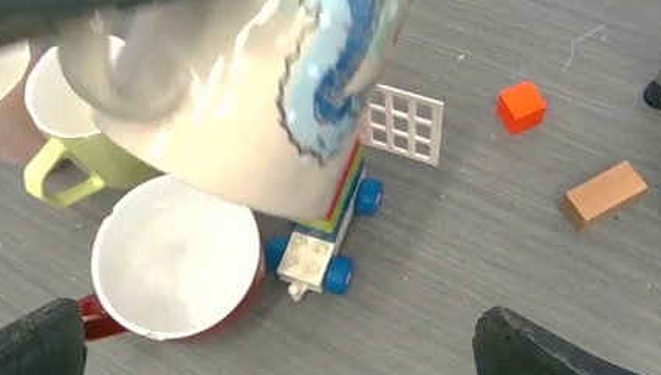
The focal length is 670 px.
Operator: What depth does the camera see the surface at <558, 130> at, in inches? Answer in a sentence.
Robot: The surface at <558, 130> appears at a camera distance of 20.6 inches.
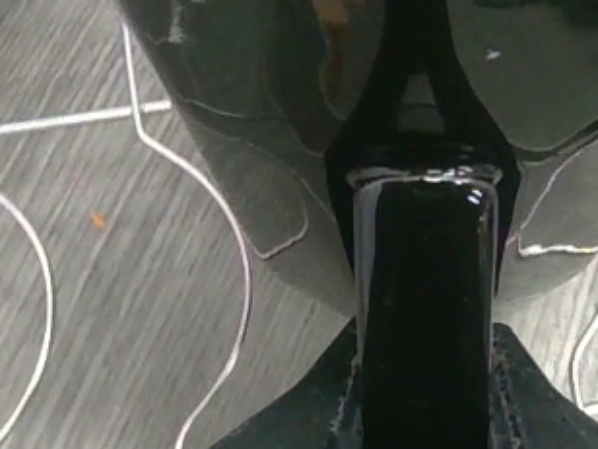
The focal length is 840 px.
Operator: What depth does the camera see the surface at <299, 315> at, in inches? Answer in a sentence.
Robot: The surface at <299, 315> appears at a camera distance of 8.6 inches.
